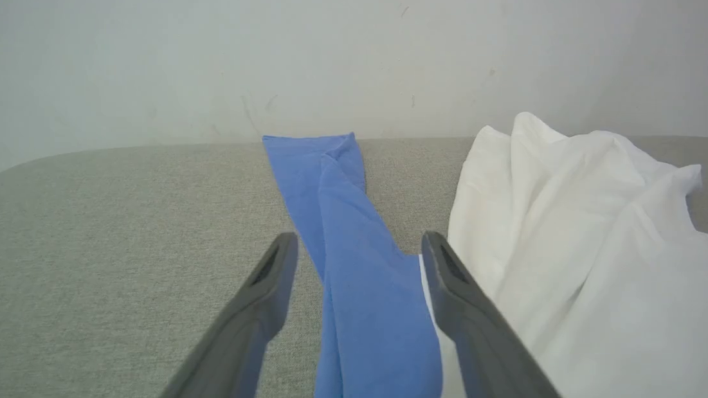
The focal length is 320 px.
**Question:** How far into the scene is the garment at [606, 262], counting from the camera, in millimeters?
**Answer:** 195 mm.

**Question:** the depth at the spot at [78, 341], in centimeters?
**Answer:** 17.6 cm.

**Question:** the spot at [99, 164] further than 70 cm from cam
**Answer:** No.

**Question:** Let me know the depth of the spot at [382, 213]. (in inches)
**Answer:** 10.0 in.

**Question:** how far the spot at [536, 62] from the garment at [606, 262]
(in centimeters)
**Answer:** 42.5 cm.

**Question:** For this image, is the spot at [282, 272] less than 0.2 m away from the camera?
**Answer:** Yes.

